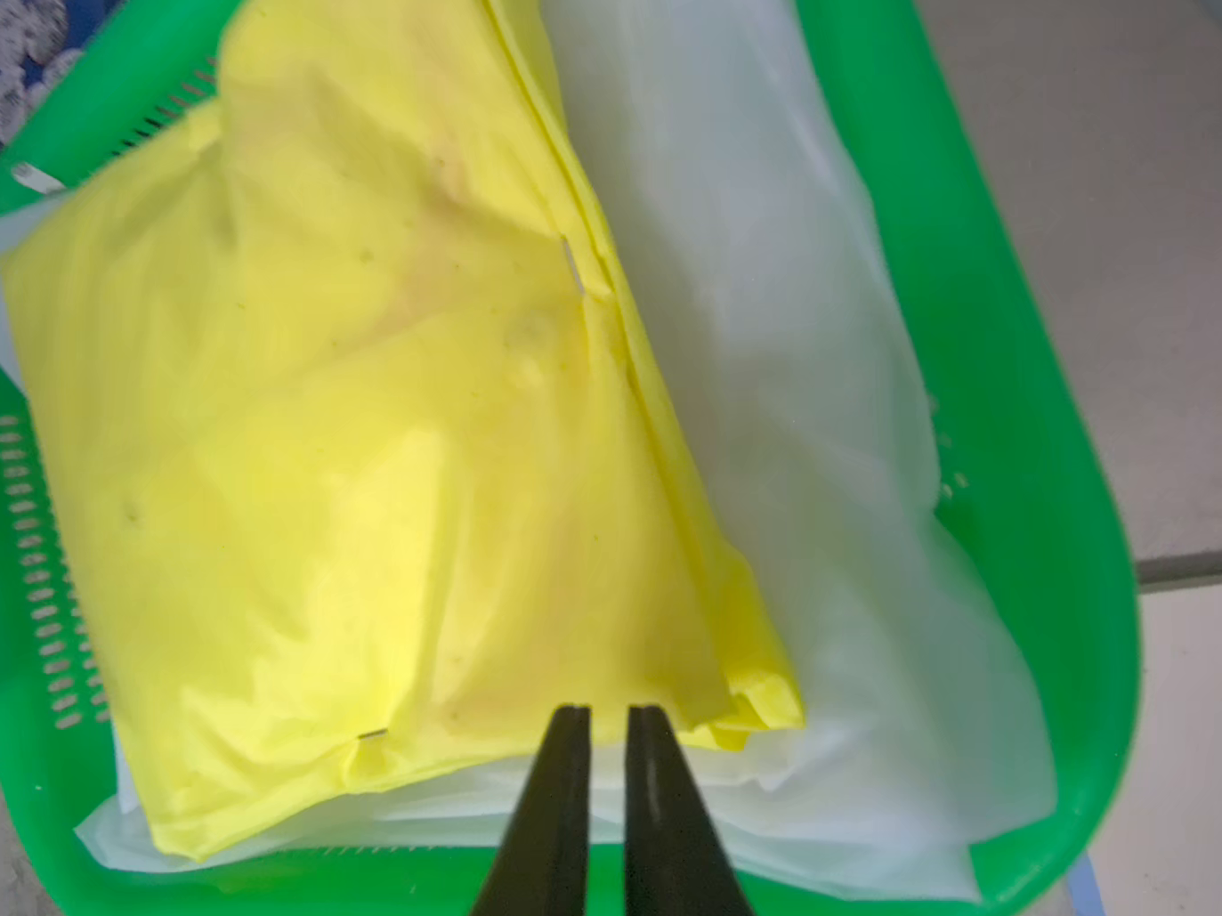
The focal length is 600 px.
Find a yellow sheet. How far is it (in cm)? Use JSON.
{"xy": [393, 540], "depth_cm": 13.5}
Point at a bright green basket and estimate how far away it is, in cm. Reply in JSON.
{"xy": [1028, 511], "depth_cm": 10.0}
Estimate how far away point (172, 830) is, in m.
0.183
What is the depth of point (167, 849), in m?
0.188
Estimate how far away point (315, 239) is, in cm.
13.6
